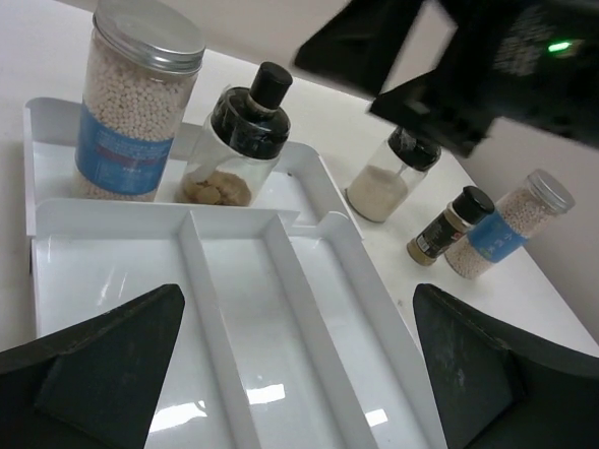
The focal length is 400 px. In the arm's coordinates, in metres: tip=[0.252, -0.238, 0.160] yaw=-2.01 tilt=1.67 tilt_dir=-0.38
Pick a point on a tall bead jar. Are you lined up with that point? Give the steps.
Tall bead jar: at (145, 56)
Spot straight below the gripper: (182, 428)
Error right in the image ≈ -0.094 m
Error up in the image ≈ 0.124 m
Image right, in the arm's axes = (cos(yaw), sin(yaw)) = (cos(-2.01), sin(-2.01)) = (-0.425, -0.905)
Image up, in the arm's axes = (-sin(yaw), cos(yaw)) = (0.905, -0.425)
Move = error right * image right + error up * image up = -0.094 * (-0.425, -0.905) + 0.124 * (0.905, -0.425) = (0.152, 0.032) m
New position = tip + move = (0.252, -0.238) + (0.152, 0.032) = (0.404, -0.206) m
Length of the move = sqrt(0.152^2 + 0.032^2) = 0.155 m
Lined up (within 0.02 m)? 0.155 >= 0.02, so no
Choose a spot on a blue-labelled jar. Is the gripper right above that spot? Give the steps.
Blue-labelled jar: at (525, 212)
Spot straight below the gripper: (182, 428)
Error right in the image ≈ 0.294 m
Error up in the image ≈ 0.251 m
Image right, in the arm's axes = (cos(yaw), sin(yaw)) = (cos(-2.01), sin(-2.01)) = (-0.425, -0.905)
Image up, in the arm's axes = (-sin(yaw), cos(yaw)) = (0.905, -0.425)
Move = error right * image right + error up * image up = 0.294 * (-0.425, -0.905) + 0.251 * (0.905, -0.425) = (0.102, -0.373) m
New position = tip + move = (0.252, -0.238) + (0.102, -0.373) = (0.354, -0.611) m
Length of the move = sqrt(0.102^2 + (-0.373)^2) = 0.387 m
Lined up (within 0.02 m)? 0.387 >= 0.02, so no
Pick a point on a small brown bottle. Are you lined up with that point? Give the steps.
Small brown bottle: at (473, 205)
Spot straight below the gripper: (182, 428)
Error right in the image ≈ 0.225 m
Error up in the image ≈ 0.238 m
Image right, in the arm's axes = (cos(yaw), sin(yaw)) = (cos(-2.01), sin(-2.01)) = (-0.425, -0.905)
Image up, in the arm's axes = (-sin(yaw), cos(yaw)) = (0.905, -0.425)
Move = error right * image right + error up * image up = 0.225 * (-0.425, -0.905) + 0.238 * (0.905, -0.425) = (0.120, -0.305) m
New position = tip + move = (0.252, -0.238) + (0.120, -0.305) = (0.372, -0.543) m
Length of the move = sqrt(0.120^2 + (-0.305)^2) = 0.328 m
Lined up (within 0.02 m)? 0.328 >= 0.02, so no
